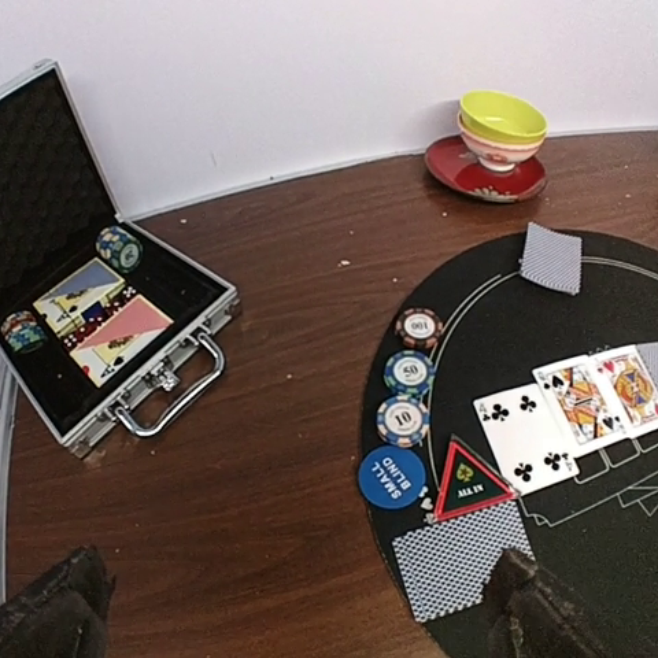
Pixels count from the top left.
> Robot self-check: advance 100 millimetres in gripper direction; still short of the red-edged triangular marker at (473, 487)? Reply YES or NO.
YES
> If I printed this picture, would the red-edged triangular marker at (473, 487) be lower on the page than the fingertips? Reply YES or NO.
NO
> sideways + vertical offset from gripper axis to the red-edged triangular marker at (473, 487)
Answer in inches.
right by 5.0 inches / down by 5.2 inches
